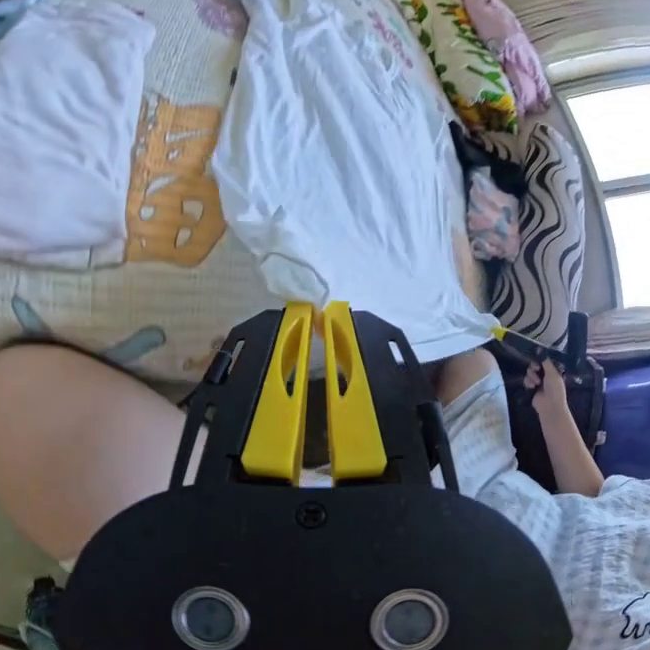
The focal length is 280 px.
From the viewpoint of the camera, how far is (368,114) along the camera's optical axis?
332 mm

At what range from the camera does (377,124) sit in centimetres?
34.8

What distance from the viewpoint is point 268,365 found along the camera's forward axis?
9.0 centimetres

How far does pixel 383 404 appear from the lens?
7.8 centimetres

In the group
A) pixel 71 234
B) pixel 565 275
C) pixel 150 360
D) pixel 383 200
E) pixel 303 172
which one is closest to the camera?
pixel 71 234

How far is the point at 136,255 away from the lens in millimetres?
154

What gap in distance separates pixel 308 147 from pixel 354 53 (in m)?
0.270

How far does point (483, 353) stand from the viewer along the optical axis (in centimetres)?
54.7

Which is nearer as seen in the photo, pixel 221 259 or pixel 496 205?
pixel 221 259

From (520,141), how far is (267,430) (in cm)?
137.9

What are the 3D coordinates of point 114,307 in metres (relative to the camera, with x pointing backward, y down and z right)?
(-0.148, -0.008, -0.133)

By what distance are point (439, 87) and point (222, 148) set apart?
3.214 ft

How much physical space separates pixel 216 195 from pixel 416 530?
9.10 inches

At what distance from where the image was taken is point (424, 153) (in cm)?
47.8

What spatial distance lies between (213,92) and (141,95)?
68 mm

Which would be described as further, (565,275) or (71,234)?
(565,275)

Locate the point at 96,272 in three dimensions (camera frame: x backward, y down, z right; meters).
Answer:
(-0.135, -0.028, -0.140)

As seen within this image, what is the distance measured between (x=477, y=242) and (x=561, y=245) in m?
0.278

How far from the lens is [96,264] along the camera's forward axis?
133mm

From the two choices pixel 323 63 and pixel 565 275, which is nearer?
pixel 323 63

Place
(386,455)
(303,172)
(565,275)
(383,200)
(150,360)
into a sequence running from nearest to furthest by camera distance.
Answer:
(386,455), (150,360), (303,172), (383,200), (565,275)

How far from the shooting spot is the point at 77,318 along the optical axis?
13.1 centimetres

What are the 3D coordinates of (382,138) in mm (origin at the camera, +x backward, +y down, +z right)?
(-356, -276, 89)
